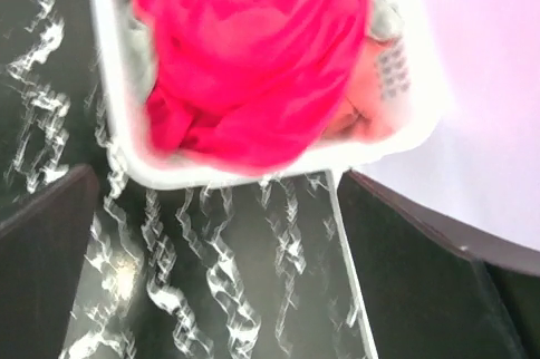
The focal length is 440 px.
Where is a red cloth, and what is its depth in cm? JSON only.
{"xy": [259, 31], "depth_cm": 30.9}
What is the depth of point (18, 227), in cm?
9.4
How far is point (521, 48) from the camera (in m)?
0.282
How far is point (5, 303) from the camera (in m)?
0.088
